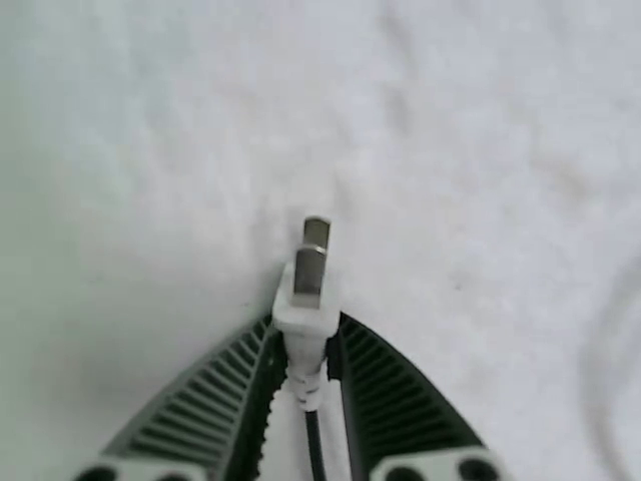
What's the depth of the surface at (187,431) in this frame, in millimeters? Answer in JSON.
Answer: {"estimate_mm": 83}
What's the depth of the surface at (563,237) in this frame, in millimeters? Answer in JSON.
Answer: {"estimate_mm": 163}
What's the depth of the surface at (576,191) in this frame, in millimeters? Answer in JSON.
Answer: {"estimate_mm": 162}
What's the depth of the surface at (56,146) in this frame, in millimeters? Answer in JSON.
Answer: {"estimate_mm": 138}
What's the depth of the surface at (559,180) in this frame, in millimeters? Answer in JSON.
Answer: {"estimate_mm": 162}
